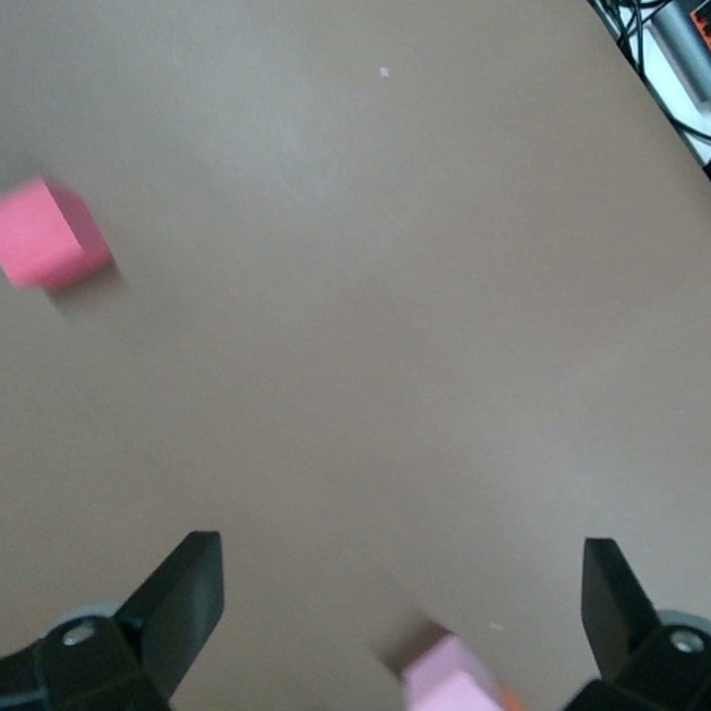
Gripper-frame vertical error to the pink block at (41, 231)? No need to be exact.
12cm up
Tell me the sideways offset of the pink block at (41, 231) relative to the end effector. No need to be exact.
30cm left
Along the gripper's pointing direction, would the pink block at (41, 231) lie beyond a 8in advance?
Yes
